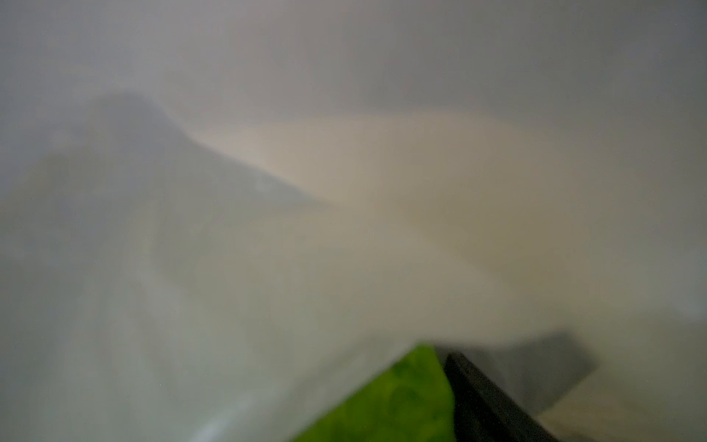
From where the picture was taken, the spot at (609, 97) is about 0.100 metres away.
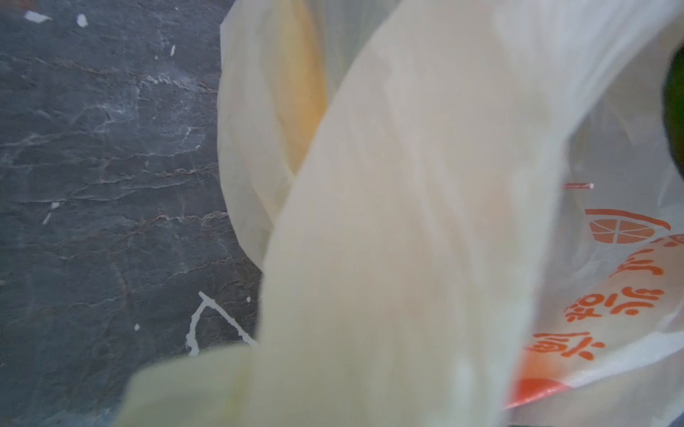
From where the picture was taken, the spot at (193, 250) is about 0.110 metres away.
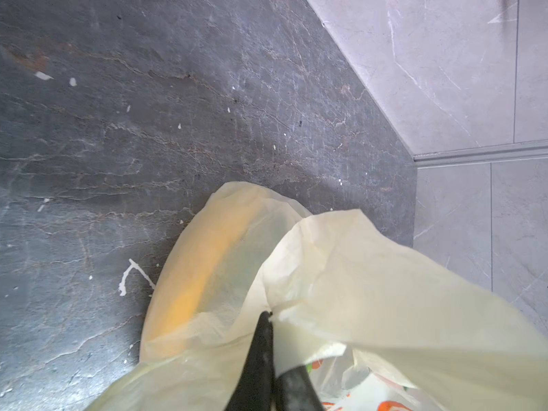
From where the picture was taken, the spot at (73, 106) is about 0.153 metres away.
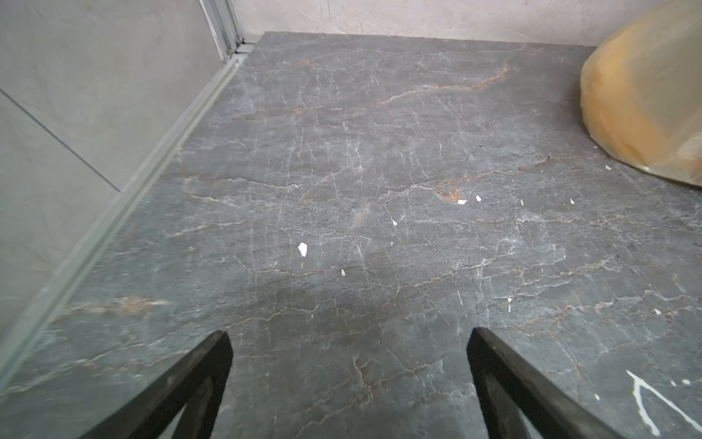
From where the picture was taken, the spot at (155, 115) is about 0.303 metres away.
